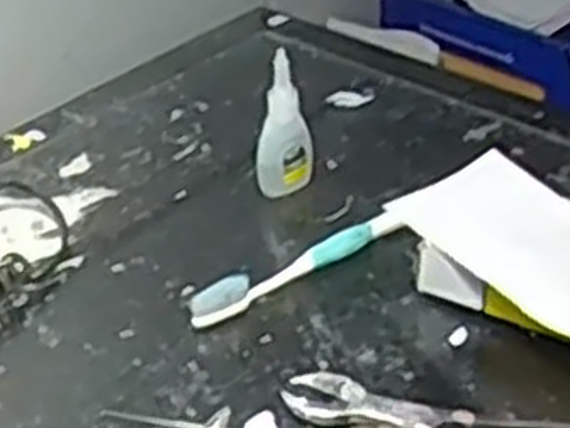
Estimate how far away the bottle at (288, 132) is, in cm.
68.8
